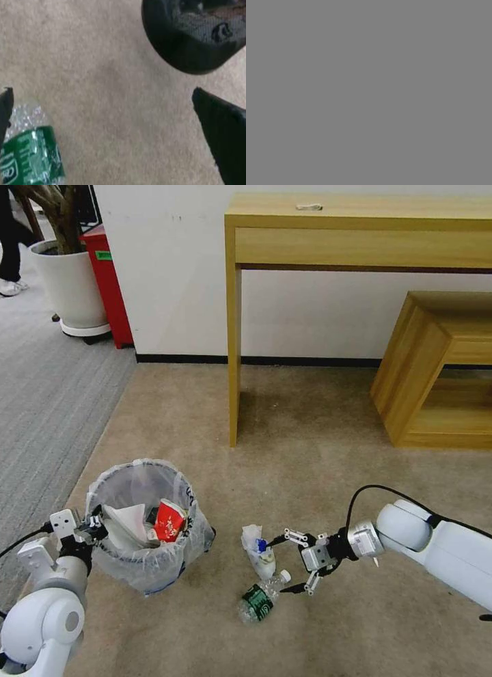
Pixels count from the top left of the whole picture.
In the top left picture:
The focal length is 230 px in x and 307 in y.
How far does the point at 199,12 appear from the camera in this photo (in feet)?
1.167

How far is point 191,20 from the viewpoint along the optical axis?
0.366m

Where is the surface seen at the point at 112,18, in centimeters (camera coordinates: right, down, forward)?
(-2.4, -12.0, 50.4)

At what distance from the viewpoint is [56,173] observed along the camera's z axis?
0.280 meters

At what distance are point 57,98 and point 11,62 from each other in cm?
8.5

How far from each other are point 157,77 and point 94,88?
0.159 m

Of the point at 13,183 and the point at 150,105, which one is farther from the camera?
the point at 150,105

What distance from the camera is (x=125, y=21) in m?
0.521

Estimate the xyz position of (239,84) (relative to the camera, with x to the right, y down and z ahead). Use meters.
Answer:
(0.307, -0.015, 0.673)

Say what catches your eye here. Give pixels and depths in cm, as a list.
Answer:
- bottle (34, 171): 26.7 cm

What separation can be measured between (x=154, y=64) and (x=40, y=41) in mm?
248

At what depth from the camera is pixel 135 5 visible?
1.834ft

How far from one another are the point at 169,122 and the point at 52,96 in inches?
9.53

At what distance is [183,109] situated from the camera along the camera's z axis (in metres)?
0.520

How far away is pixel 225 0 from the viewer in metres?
0.335

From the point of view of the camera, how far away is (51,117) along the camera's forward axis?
34.6 centimetres

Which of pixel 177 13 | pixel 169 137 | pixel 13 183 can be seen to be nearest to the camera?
pixel 13 183
